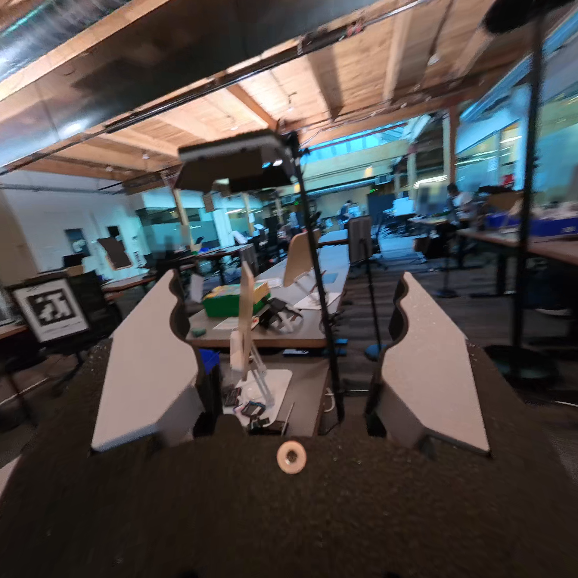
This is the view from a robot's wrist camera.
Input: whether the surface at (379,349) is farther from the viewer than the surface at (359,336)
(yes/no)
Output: no
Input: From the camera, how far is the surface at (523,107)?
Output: about 480 centimetres
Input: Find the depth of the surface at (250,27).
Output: about 175 centimetres
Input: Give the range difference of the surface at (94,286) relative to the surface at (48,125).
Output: about -40 centimetres
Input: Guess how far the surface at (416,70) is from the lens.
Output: about 458 centimetres
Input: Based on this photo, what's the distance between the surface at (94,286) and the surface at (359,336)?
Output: about 250 centimetres
